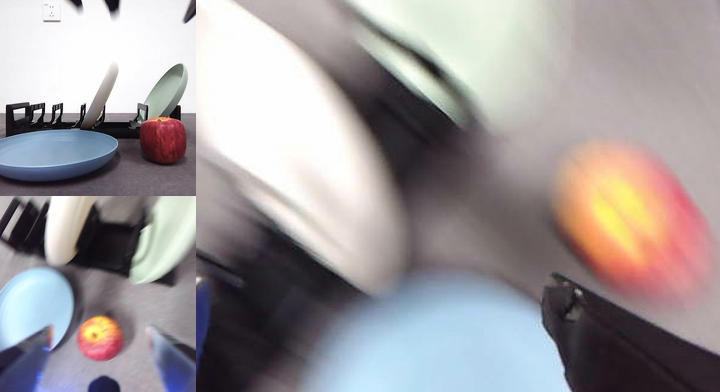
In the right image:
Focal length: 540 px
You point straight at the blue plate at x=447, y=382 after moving 5 cm right and 17 cm down.
